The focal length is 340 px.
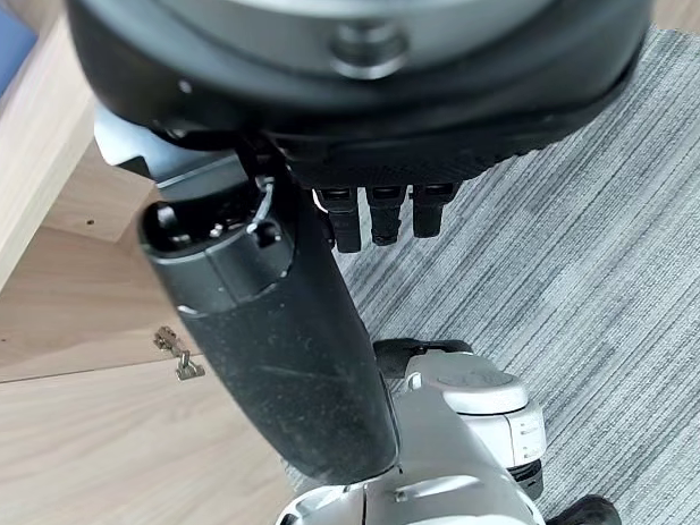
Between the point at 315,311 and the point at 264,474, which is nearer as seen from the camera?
the point at 315,311

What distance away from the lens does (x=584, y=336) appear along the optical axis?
1.728 ft

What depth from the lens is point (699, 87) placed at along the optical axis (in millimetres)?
517

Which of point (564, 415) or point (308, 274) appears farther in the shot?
point (564, 415)

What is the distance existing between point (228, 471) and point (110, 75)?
557 mm

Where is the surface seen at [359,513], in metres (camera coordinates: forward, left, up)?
(0.158, -0.004, -0.118)

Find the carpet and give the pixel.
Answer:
[598,244]

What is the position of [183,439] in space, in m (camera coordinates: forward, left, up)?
(0.447, 0.221, -0.235)

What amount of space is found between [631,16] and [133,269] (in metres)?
0.672

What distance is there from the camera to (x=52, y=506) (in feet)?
0.971

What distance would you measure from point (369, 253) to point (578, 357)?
36.8cm

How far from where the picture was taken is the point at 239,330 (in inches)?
2.54

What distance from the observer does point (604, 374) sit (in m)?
0.515

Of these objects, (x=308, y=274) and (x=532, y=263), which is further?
(x=532, y=263)

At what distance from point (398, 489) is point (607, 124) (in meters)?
0.638

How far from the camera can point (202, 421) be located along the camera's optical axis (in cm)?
49.0

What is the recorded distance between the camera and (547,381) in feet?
1.744

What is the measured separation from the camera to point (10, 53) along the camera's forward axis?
251 mm
